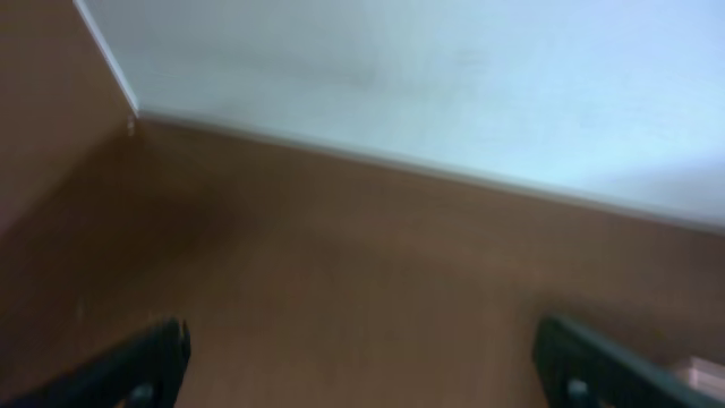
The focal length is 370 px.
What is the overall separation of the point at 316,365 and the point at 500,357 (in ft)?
0.610

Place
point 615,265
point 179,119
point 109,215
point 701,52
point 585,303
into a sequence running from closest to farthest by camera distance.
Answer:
point 701,52 → point 585,303 → point 615,265 → point 109,215 → point 179,119

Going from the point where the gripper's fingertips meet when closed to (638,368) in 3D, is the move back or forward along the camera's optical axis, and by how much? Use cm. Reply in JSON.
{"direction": "back", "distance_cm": 3.2}

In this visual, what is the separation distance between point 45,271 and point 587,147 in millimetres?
673

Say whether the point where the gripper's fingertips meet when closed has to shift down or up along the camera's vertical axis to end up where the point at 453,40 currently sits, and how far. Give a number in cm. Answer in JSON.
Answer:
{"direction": "up", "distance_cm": 21.2}

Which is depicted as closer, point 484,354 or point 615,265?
point 484,354

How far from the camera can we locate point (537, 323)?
1.290ft

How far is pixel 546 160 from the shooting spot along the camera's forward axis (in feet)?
1.564

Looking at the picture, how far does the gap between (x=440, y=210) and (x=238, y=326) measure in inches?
11.23

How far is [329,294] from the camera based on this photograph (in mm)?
417

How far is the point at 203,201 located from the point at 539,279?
44.4cm

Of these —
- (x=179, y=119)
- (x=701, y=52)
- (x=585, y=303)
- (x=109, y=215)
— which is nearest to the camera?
(x=701, y=52)

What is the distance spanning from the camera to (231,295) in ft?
1.369

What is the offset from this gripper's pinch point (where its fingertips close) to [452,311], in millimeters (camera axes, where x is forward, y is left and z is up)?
(308, -98, -82)

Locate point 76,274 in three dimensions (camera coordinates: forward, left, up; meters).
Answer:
(0.435, 0.343, -0.083)

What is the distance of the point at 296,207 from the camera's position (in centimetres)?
49.7

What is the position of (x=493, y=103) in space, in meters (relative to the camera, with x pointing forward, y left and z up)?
(0.438, -0.155, 0.121)

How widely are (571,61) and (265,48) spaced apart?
1.175ft

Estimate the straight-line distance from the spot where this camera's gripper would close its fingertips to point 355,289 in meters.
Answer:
0.331

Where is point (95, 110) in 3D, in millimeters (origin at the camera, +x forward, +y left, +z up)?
(560, 412, 146)

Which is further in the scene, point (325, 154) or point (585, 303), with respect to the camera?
point (325, 154)

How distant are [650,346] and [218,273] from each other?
0.477m

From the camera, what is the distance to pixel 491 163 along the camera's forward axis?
0.507 m

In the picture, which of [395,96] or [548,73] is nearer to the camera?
[548,73]

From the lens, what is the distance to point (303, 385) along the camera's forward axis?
35.6 cm

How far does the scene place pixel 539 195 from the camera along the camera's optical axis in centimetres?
50.8

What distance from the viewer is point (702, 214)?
1.541 feet
